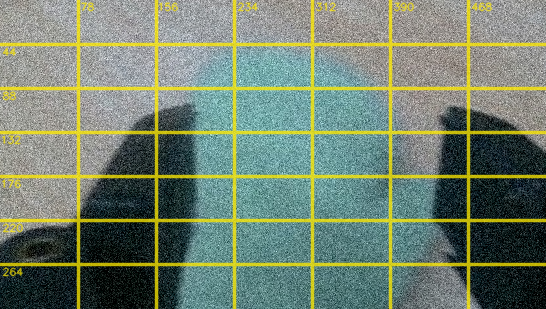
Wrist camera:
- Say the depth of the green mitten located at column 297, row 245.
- 0.155 m.
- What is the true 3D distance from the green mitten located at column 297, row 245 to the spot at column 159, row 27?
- 0.109 m.
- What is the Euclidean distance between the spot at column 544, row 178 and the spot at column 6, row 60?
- 0.194 m.
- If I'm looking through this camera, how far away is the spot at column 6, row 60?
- 0.208 m.
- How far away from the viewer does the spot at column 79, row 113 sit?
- 0.198 m.
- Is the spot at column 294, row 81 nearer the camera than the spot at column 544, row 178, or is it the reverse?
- The spot at column 544, row 178.
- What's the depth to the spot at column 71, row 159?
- 0.190 m.
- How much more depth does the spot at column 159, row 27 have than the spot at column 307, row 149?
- 0.049 m.
